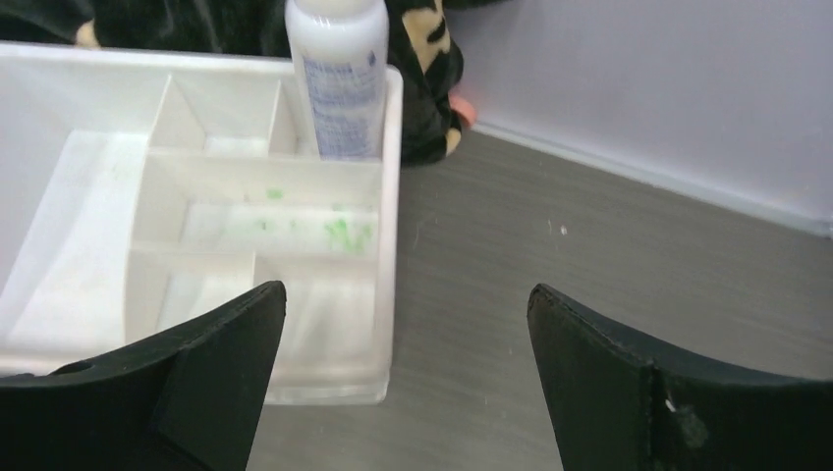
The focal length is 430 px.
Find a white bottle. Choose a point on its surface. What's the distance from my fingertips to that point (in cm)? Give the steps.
Where the fingertips would meet: at (402, 292), depth ~ 14.9 cm
White bottle: at (337, 74), depth ~ 18.1 cm
Forward = object depth - fingertip depth = 18.1 - 14.9 = 3.2 cm
Right of the fingertips ~ -2.9 cm
Down from the fingertips ~ -8.9 cm
Straight-line distance = sqrt(forward**2 + right**2 + down**2) = sqrt(3.2**2 + (-2.9)**2 + (-8.9)**2) = 9.9 cm
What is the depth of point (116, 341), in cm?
23.1
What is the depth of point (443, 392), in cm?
42.6
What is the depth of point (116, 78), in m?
0.24
